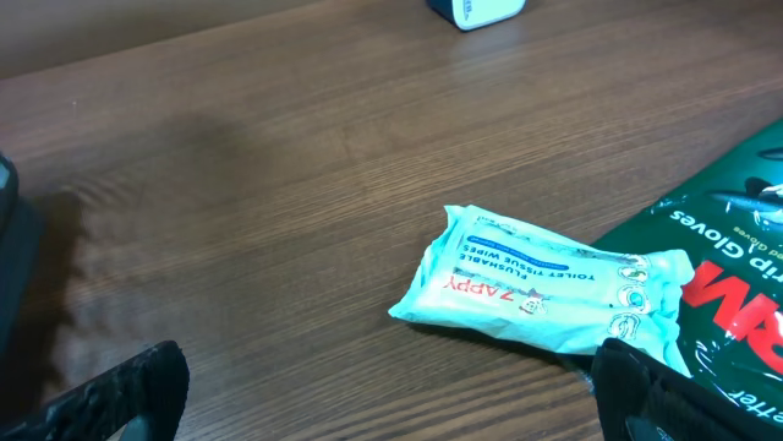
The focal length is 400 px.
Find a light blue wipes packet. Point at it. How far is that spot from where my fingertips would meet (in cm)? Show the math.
Where the fingertips would meet: pixel (389, 362), depth ≈ 9.5 cm
Light blue wipes packet: pixel (512, 282), depth ≈ 18.3 cm
Ahead = object depth − fingertip depth = 18.3 − 9.5 = 8.8 cm
Right of the fingertips ≈ 5.6 cm
Down from the fingertips ≈ -0.6 cm
Straight-line distance = √(ahead² + right² + down²) = √(8.8² + 5.6² + (-0.6)²) = 10.4 cm
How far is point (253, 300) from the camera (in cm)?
23.2
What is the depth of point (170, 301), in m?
0.24
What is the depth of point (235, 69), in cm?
42.0
